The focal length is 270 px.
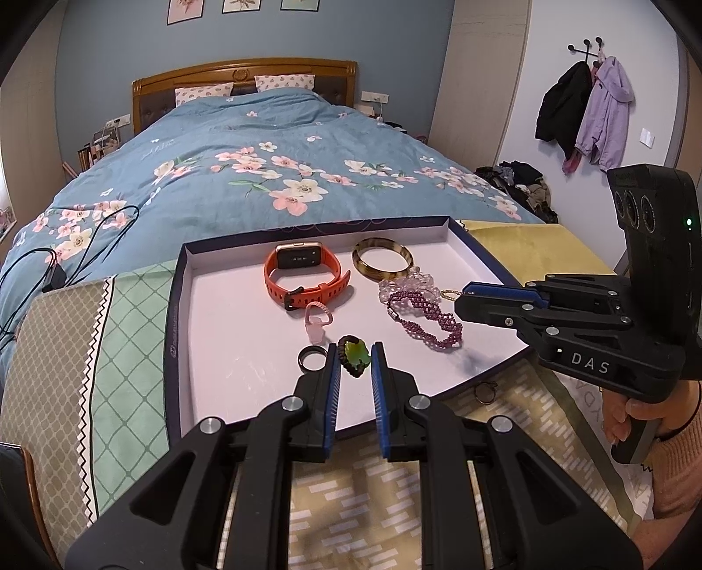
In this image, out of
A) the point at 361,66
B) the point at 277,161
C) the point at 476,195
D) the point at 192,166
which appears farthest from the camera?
the point at 361,66

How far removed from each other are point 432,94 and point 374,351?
2795 millimetres

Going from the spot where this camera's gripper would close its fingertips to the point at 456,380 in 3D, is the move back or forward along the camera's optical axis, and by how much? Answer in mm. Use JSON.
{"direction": "forward", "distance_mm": 51}

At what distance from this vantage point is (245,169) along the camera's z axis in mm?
528

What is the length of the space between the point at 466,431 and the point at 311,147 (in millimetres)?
973

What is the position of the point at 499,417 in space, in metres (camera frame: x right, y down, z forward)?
(0.045, 0.042, 0.067)

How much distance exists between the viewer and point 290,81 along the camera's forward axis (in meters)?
1.477

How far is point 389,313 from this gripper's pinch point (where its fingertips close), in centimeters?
9.6

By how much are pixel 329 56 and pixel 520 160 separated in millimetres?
1671

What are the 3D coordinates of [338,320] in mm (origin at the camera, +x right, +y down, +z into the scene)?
(-12, 30, 212)

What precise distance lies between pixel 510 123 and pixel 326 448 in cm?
219.2

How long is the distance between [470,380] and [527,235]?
346mm

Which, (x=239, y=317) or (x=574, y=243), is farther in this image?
(x=574, y=243)

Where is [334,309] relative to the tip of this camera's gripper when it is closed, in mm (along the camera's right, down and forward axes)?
(-15, -13, 89)

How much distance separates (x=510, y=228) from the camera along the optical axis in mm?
374

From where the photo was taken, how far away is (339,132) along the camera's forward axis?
1.075 meters

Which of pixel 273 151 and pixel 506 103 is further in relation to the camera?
pixel 506 103

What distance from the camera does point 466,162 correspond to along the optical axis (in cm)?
201.1

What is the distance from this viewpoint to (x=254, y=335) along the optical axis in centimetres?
18.9

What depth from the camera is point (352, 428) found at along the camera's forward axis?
0.402 feet

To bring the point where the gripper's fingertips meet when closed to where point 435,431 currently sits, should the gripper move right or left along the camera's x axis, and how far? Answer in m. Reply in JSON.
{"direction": "right", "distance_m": 0.023}

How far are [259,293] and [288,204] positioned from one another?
0.279m

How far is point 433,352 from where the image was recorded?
0.654 ft

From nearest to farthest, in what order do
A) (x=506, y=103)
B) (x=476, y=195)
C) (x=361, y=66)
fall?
(x=476, y=195) → (x=506, y=103) → (x=361, y=66)

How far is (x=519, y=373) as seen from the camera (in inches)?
7.51

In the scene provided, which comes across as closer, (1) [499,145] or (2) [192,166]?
(2) [192,166]

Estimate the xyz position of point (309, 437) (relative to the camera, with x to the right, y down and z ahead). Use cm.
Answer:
(-1.3, 4.6, 6.9)
